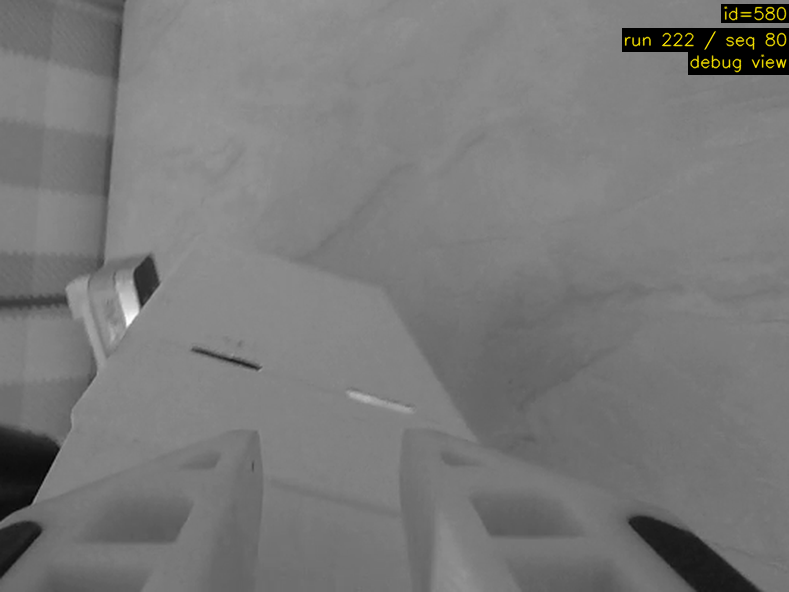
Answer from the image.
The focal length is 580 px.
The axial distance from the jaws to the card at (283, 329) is 4.5 inches.
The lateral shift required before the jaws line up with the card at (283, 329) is 0.6 inches left.
